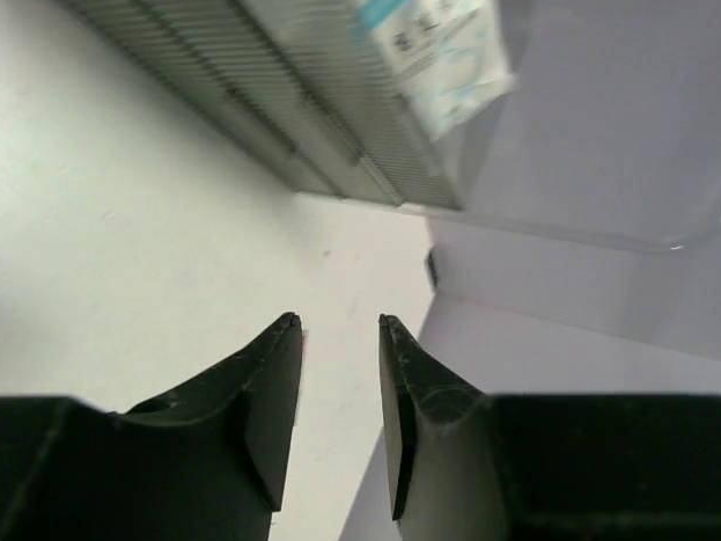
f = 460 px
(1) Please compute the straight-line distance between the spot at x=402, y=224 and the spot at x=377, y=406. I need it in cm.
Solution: approx. 58.9 cm
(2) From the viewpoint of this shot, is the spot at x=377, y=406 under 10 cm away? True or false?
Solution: true
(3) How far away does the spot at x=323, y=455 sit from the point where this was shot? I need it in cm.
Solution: approx. 57.9 cm
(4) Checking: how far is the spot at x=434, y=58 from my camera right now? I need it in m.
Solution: approx. 0.222 m
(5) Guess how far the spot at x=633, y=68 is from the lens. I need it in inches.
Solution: approx. 14.2 in
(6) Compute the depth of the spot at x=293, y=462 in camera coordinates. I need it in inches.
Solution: approx. 4.1 in
